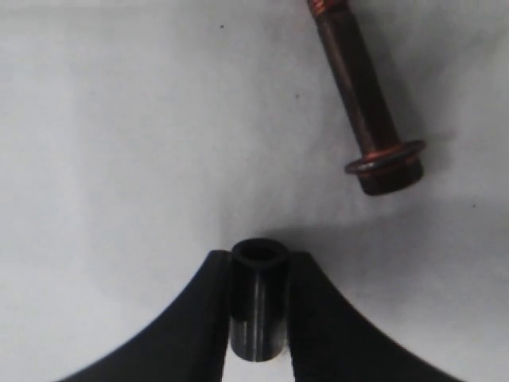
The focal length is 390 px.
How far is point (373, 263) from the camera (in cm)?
12.0
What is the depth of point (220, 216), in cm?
13.4
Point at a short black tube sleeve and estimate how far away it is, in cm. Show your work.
Position in the image: (260, 305)
Edge pixels: (257, 361), (261, 238)
Apparent size = √((261 - 257)² + (361 - 238)²) = 123 px
Actual size ≈ 3.5 cm
Depth = focal length × actual size / apparent size = 390 × 3.5 / 123 = 11.1 cm
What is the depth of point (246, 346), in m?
0.113
